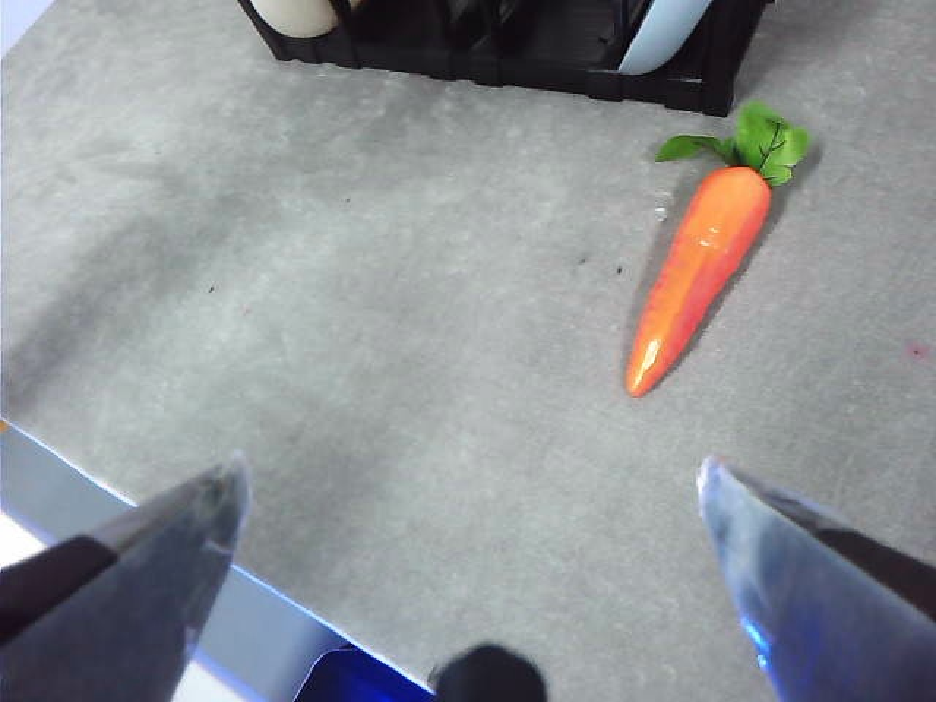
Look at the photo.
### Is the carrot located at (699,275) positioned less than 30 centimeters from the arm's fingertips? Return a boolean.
true

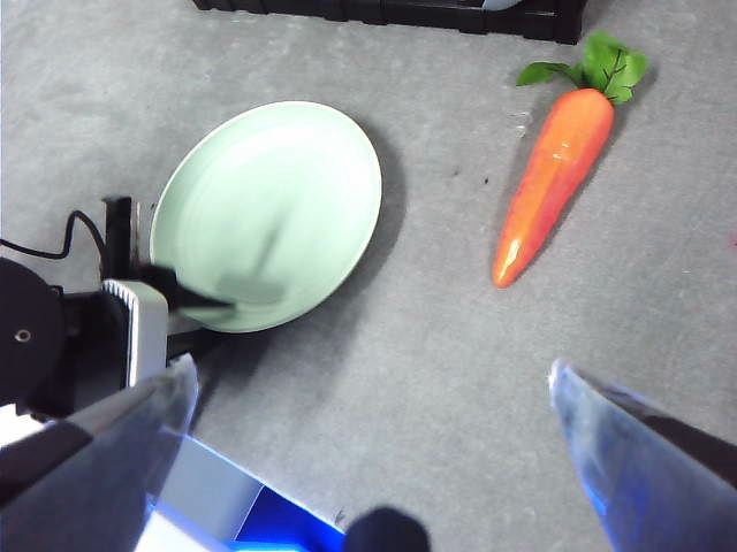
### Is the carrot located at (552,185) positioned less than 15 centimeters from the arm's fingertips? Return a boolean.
false

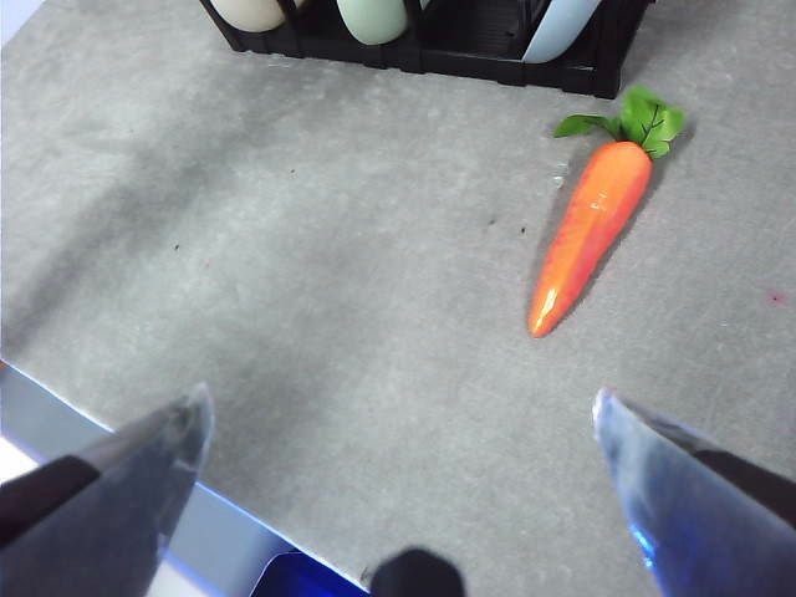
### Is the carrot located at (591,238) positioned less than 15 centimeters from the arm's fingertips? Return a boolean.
false

